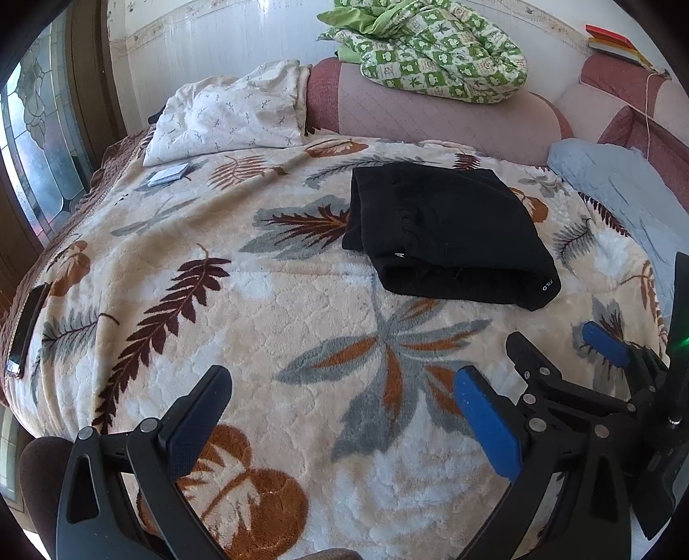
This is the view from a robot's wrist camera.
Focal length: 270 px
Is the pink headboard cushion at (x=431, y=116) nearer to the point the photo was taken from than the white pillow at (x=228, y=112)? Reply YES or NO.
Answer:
NO
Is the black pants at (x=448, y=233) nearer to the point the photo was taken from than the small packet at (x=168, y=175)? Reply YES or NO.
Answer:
YES
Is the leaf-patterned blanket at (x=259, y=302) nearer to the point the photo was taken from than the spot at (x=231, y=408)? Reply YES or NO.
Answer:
NO
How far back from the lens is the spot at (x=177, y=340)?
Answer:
18 centimeters
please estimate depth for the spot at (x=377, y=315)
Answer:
21 centimeters
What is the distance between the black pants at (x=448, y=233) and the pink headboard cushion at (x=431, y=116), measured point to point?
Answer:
47 centimeters
